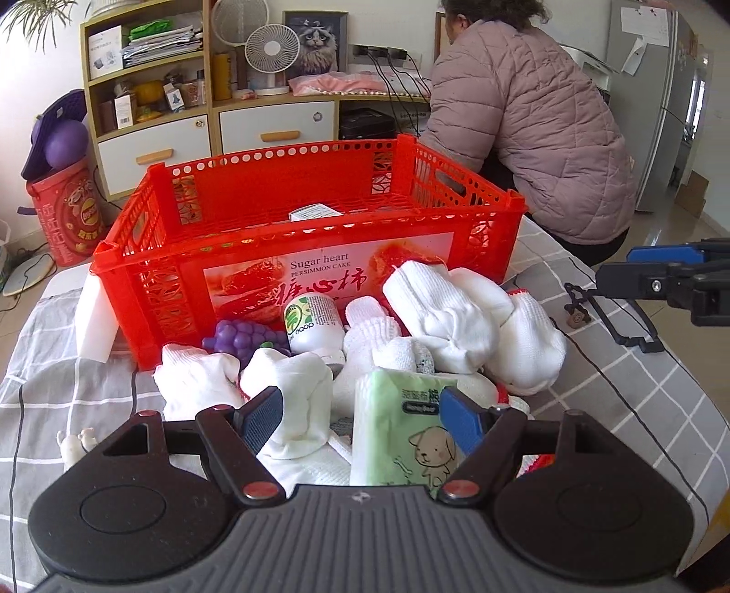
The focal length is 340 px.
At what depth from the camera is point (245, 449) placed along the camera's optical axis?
76 millimetres

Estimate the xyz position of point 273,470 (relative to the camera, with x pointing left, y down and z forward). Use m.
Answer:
(0.045, 0.083, 0.158)

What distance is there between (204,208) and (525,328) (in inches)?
16.45

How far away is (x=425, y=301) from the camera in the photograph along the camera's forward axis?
229mm

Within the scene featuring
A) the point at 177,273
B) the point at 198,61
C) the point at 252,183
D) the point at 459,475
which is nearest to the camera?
the point at 459,475

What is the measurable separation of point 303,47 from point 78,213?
1006mm

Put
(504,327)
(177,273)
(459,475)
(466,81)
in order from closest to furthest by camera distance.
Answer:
1. (459,475)
2. (177,273)
3. (504,327)
4. (466,81)

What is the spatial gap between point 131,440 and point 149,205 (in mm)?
358

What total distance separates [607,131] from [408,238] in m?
0.62

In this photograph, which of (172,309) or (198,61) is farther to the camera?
(198,61)

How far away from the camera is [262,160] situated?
0.41 metres

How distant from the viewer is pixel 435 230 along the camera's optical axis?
290mm

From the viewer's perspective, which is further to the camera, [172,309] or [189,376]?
[172,309]

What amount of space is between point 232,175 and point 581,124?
64.4 centimetres

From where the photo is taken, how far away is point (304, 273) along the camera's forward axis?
0.27m

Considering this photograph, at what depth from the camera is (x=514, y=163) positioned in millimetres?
590

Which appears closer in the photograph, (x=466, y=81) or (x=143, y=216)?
(x=143, y=216)

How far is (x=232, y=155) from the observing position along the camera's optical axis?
39.5 cm

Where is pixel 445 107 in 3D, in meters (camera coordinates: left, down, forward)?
(-0.172, -0.405, 0.584)

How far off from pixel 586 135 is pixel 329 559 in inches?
29.47

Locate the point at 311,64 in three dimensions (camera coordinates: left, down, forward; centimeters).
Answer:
(18.1, -92.6, 103.6)

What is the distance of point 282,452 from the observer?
0.16m

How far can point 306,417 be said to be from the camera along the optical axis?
0.568 ft
